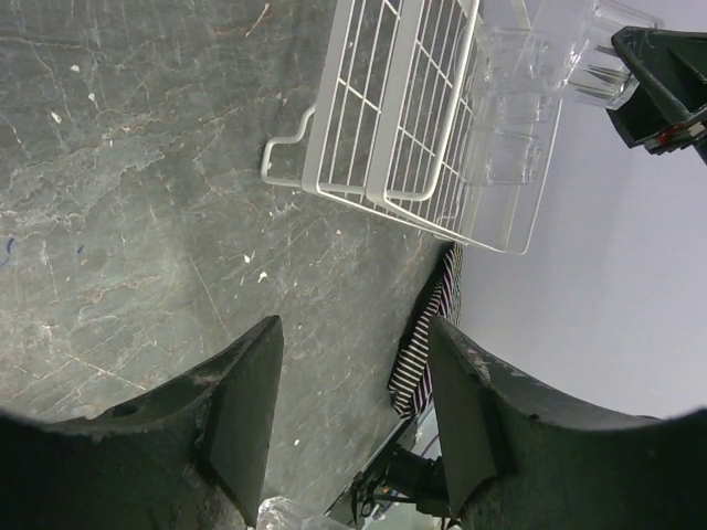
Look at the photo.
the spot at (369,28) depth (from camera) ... 42 cm
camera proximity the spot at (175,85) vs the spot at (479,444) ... the spot at (479,444)
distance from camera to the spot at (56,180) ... 21 cm
